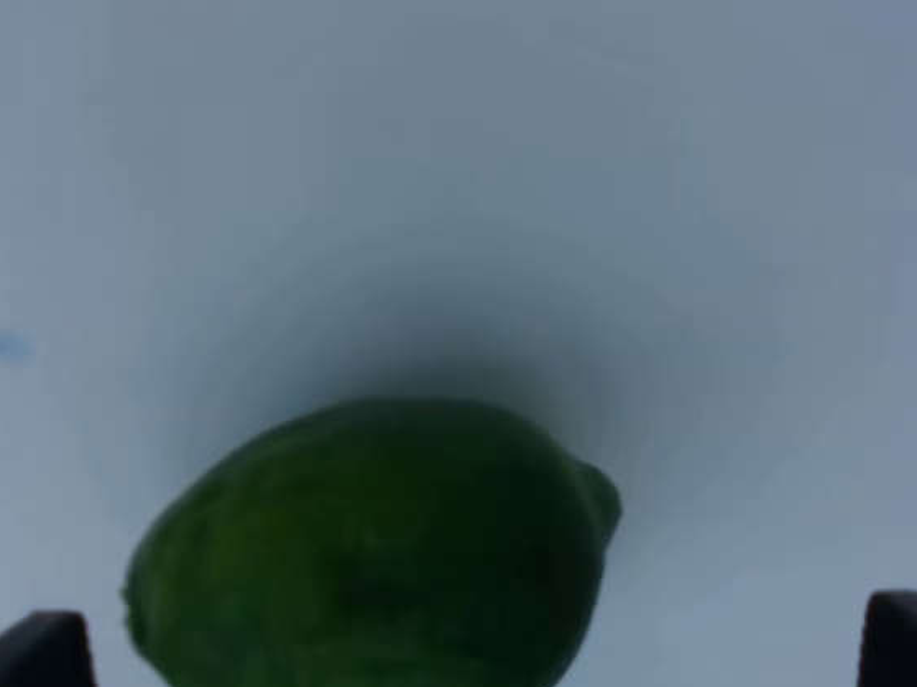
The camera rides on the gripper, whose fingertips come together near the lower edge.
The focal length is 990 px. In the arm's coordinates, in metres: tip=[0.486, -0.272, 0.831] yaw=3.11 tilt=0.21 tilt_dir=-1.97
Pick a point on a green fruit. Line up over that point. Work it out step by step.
Green fruit: at (370, 577)
Where the gripper would land: (448, 536)
Error right in the picture ~ -0.013 m
Error up in the picture ~ -0.005 m
Picture right, in the arm's axes = (cos(yaw), sin(yaw)) = (cos(3.11), sin(3.11)) = (-1.000, 0.032)
Picture up, in the arm's axes = (-sin(yaw), cos(yaw)) = (-0.032, -1.000)
Move = error right * picture right + error up * picture up = -0.013 * (-1.000, 0.032) + (-0.005) * (-0.032, -1.000) = (0.013, 0.005) m
New position = tip + move = (0.486, -0.272) + (0.013, 0.005) = (0.499, -0.267) m
Length of the move = sqrt(0.013**2 + 0.005**2) = 0.014 m
Lined up before moving (within 0.02 m)? 0.014 < 0.02, so yes
